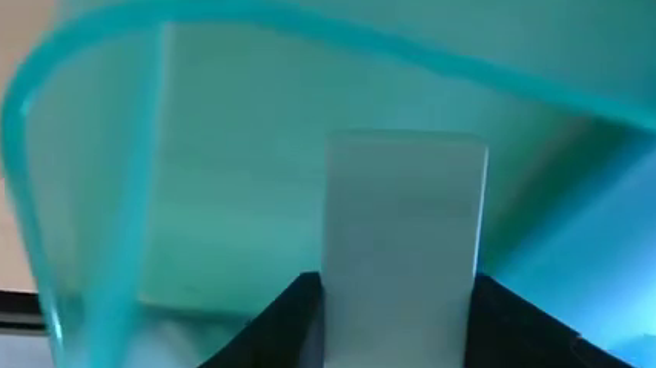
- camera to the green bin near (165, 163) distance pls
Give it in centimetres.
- I'd estimate 14.4 cm.
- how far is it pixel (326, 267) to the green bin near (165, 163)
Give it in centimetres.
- I get 7.4 cm.
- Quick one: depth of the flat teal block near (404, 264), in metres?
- Roughly 0.088 m.
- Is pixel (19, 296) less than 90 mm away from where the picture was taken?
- no
